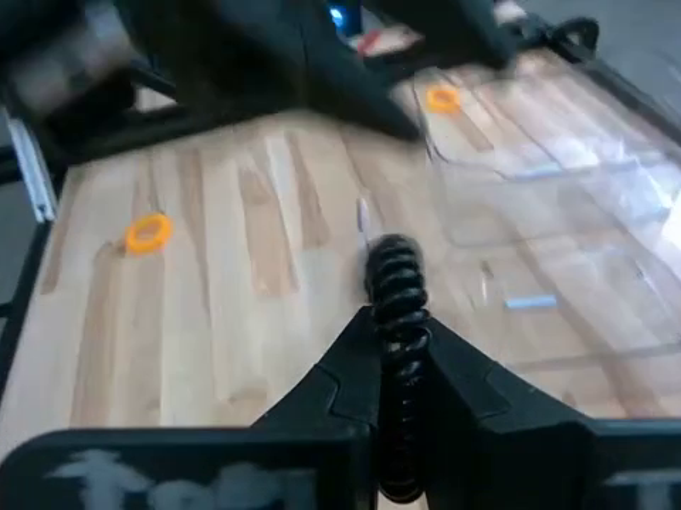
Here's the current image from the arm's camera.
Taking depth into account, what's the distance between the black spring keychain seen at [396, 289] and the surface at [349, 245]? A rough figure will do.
38 centimetres
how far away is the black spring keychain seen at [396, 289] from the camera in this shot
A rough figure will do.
9 centimetres
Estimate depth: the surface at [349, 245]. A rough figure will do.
47 centimetres
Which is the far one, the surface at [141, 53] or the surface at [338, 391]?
The surface at [141, 53]
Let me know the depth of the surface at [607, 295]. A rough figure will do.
39 centimetres
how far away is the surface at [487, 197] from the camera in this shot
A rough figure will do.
49 centimetres
